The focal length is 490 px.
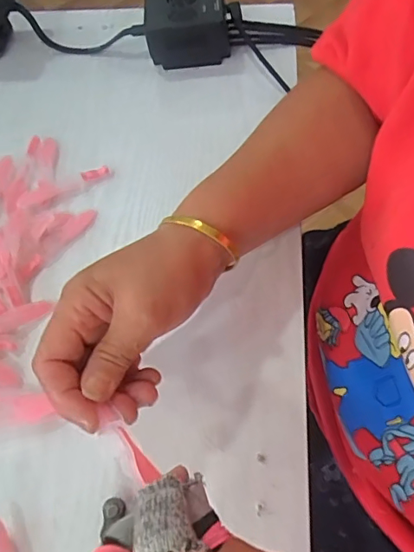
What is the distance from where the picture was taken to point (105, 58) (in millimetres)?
495

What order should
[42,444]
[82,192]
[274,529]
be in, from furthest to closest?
[82,192] > [42,444] > [274,529]

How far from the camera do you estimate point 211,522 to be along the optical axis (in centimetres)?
22.2

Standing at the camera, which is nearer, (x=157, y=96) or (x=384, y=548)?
(x=384, y=548)

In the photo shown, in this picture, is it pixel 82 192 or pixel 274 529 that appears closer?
pixel 274 529

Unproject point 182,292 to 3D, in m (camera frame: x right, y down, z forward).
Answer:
(-0.013, 0.008, 0.266)

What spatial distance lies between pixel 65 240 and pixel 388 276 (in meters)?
0.247

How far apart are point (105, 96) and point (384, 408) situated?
0.370 meters

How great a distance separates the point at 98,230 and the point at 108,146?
3.47 inches

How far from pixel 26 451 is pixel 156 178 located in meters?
0.225

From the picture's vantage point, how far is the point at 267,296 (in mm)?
360

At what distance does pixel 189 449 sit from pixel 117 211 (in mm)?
195

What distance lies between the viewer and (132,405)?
0.268 m

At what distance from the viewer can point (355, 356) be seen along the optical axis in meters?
0.378

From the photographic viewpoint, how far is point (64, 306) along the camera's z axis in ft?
0.878

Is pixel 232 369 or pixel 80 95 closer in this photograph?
pixel 232 369

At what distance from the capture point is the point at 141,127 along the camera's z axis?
44.5 centimetres

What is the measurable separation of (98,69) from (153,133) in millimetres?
112

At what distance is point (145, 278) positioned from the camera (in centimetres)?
26.0

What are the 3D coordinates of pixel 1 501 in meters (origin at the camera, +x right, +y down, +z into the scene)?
(-0.124, 0.135, 0.326)

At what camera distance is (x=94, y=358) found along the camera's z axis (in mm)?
264

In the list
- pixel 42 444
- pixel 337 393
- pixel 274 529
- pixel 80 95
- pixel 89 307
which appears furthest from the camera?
pixel 80 95

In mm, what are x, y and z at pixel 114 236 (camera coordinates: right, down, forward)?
(-74, -34, 403)
